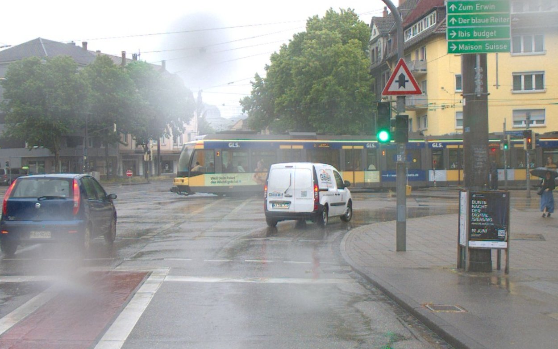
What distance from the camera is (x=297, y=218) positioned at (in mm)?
20312

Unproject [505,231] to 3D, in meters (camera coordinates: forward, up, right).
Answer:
(11.69, -0.87, 3.63)

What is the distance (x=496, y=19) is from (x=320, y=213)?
9219 mm

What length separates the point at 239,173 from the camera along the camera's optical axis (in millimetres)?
39541

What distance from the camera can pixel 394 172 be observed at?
4452 cm

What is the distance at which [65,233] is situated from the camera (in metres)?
12.7

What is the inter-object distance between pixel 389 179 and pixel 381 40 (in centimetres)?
3288

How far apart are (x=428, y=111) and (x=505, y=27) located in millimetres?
1721

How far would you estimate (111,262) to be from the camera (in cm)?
1246

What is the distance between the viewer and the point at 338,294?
9.53 metres

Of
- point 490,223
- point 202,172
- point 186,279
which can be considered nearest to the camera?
point 186,279

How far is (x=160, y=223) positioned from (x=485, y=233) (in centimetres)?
1155

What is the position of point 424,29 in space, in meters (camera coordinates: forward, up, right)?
(11.89, 2.27, 2.38)

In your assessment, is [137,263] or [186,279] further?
[137,263]

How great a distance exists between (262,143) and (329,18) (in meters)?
28.3

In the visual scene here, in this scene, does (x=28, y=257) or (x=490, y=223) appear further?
(x=28, y=257)

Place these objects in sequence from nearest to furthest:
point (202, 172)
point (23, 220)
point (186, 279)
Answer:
1. point (186, 279)
2. point (23, 220)
3. point (202, 172)

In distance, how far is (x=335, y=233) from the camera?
1900cm

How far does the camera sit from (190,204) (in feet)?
126

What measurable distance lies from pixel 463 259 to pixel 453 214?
90 centimetres

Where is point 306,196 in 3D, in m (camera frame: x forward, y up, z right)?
(20.00, -0.58, 0.76)

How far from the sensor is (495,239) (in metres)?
11.7
